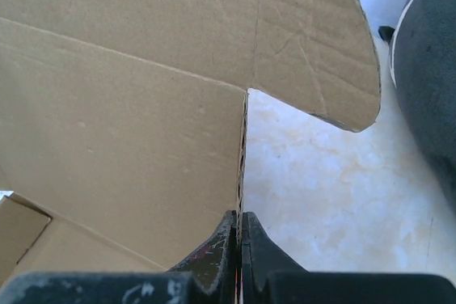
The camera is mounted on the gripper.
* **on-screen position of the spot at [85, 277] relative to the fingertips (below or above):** below
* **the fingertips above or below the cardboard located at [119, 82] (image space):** below
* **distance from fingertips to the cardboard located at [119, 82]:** 9.1 cm
